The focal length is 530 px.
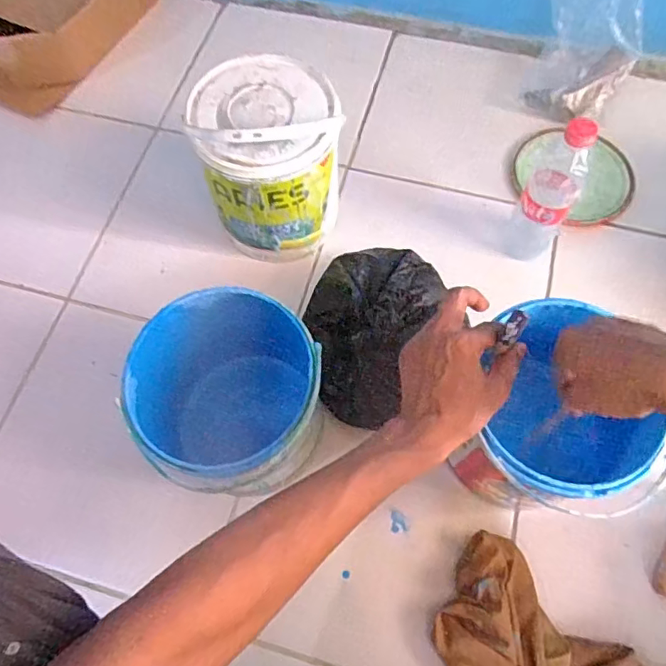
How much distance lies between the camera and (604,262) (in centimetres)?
74.2

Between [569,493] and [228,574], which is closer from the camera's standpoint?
[228,574]

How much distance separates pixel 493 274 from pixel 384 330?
0.24 metres

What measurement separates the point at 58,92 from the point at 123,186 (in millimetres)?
236

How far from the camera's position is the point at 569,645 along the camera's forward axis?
1.710 feet

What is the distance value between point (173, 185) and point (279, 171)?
343 mm

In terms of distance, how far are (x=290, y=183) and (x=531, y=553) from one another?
1.586ft

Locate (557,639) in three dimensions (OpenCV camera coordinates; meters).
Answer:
(0.222, 0.303, 0.525)

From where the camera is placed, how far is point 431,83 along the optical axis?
2.781 ft

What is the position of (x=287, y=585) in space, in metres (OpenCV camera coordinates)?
(-0.029, 0.162, 0.341)

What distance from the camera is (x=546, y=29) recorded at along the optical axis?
0.81m

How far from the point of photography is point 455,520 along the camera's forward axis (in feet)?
1.95

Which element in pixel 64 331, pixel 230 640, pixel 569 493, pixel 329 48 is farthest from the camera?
pixel 329 48

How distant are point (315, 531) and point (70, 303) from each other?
50.8 centimetres

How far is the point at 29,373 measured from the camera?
2.182ft

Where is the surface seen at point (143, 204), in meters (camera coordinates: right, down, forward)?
(-0.286, -0.194, 0.803)

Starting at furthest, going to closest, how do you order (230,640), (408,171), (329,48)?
1. (329,48)
2. (408,171)
3. (230,640)

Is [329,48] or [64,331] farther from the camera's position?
[329,48]

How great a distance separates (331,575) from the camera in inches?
22.74

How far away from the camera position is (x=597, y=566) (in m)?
0.57

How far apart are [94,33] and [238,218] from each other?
1.597ft

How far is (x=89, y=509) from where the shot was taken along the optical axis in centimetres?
59.9

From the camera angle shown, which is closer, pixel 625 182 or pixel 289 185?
pixel 289 185
